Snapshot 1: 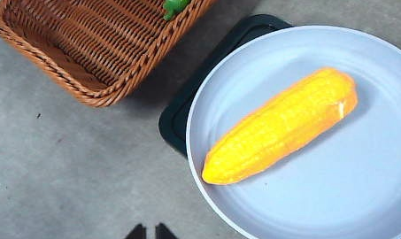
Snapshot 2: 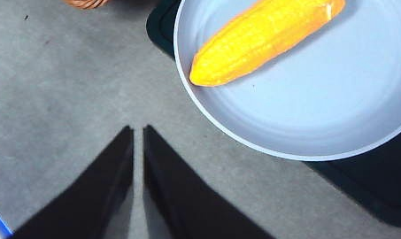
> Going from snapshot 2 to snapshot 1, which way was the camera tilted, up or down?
up
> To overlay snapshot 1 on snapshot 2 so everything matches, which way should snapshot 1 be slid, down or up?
up
